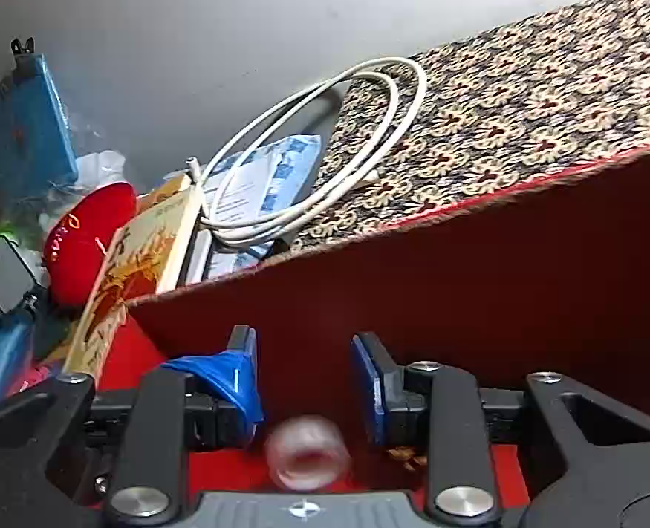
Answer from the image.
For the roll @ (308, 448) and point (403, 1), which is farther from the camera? point (403, 1)
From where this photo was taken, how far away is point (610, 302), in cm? about 21.1 cm
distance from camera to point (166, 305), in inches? about 10.3 in
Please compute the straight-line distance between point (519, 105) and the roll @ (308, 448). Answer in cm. about 30.5 cm
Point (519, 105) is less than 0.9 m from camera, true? yes
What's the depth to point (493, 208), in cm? about 18.9 cm
